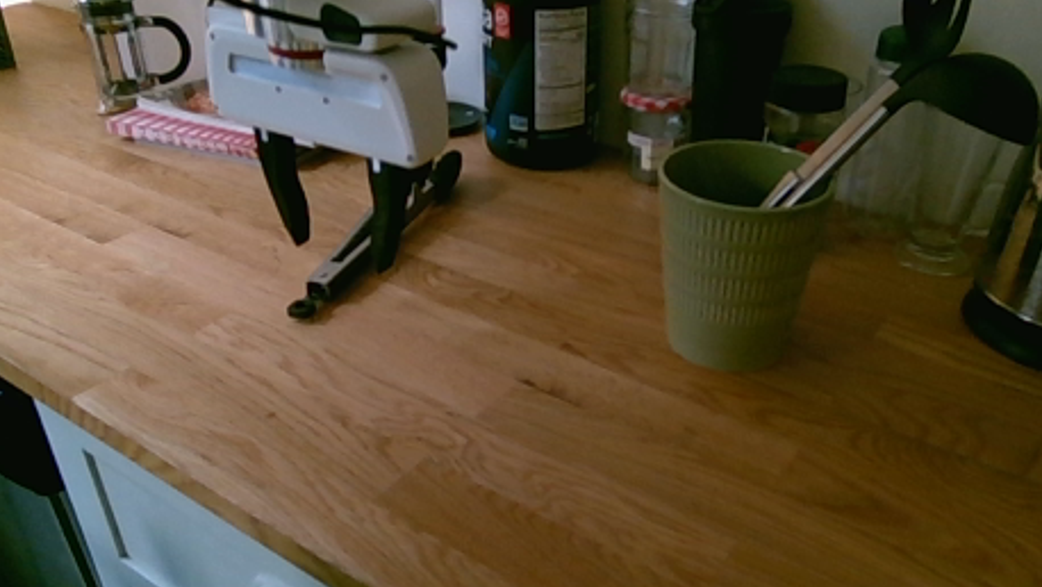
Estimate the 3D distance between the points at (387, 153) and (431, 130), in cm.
3.3
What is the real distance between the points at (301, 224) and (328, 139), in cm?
11.0
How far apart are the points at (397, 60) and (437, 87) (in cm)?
3.5
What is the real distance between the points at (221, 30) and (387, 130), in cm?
15.8
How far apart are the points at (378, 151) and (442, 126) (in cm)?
4.6
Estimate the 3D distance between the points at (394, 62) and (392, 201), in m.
0.11
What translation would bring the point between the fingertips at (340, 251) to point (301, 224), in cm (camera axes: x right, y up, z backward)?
-3.3, 2.2, -1.2
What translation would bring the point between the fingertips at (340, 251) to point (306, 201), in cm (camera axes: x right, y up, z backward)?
-2.9, 4.0, -0.9
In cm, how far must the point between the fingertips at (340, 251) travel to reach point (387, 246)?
5.4
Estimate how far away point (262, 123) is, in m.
0.65
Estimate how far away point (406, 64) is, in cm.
56.4
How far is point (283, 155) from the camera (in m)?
0.67
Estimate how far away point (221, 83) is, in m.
0.66
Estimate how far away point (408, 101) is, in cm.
56.4
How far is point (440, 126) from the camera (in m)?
0.59
